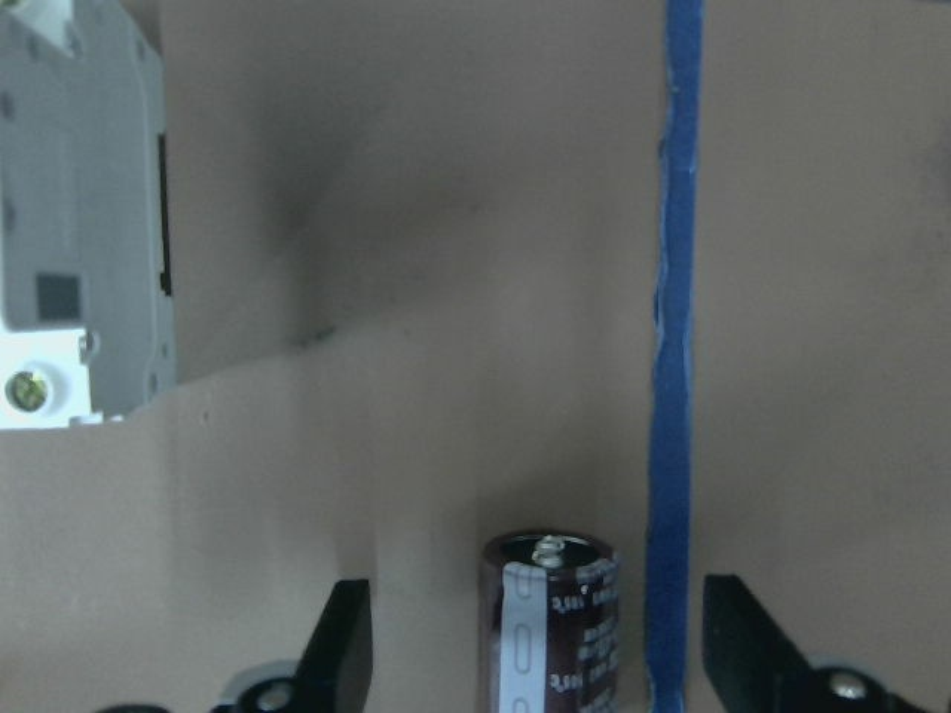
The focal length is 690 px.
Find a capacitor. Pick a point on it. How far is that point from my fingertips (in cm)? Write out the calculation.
Where the fingertips would meet: at (532, 605), depth ≈ 16.0 cm
Capacitor: at (546, 580), depth ≈ 13.9 cm
Forward = object depth - fingertip depth = 13.9 - 16.0 = -2.1 cm
Right of the fingertips ≈ 0.1 cm
Down from the fingertips ≈ -1.3 cm
Distance = √(forward² + right² + down²) = √((-2.1)² + 0.1² + (-1.3)²) = 2.5 cm
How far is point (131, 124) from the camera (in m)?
0.133
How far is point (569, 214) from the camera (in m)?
0.163
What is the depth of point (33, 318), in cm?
9.7
